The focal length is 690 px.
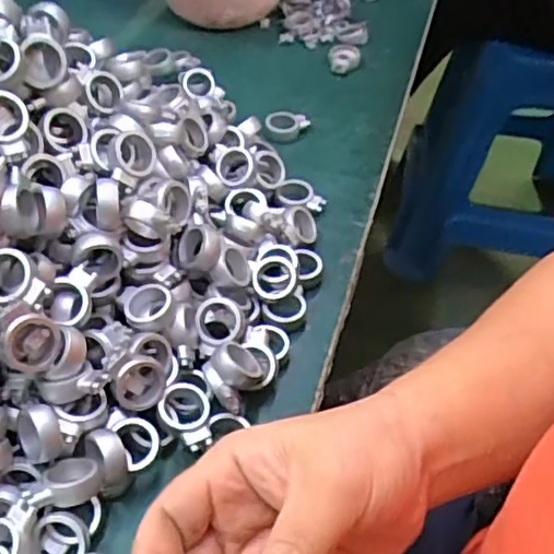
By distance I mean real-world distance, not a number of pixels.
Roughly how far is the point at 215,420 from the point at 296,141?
240 mm

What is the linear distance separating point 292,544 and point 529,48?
92.4 centimetres

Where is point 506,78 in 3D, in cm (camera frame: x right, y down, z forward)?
(32.3, -28.0, 101.4)

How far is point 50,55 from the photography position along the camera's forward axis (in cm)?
36.4

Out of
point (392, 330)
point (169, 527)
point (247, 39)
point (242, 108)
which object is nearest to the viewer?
point (169, 527)

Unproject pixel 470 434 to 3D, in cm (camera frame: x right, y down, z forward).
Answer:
(7.9, 6.5, 28.6)

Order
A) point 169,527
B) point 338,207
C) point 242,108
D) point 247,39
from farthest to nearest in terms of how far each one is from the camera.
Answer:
point 247,39 → point 242,108 → point 338,207 → point 169,527

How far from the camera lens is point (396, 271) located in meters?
1.178

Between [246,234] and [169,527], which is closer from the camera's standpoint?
[169,527]

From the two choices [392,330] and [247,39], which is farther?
[392,330]

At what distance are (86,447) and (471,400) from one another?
17.2 centimetres

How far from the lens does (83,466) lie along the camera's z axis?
30.6 centimetres

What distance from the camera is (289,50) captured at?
0.571 metres

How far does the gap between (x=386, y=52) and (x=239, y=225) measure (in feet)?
0.826

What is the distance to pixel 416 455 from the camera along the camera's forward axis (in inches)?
10.39

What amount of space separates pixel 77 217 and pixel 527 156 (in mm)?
1248

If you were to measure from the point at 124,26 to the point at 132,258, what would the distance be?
1.092 ft

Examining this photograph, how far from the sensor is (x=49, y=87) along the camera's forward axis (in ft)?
1.177

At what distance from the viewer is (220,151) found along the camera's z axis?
441mm

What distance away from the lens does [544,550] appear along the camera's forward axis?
23.0cm

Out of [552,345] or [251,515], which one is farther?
[552,345]

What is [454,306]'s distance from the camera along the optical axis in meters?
1.210

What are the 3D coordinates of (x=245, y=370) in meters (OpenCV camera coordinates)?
(-0.016, 0.047, 0.340)
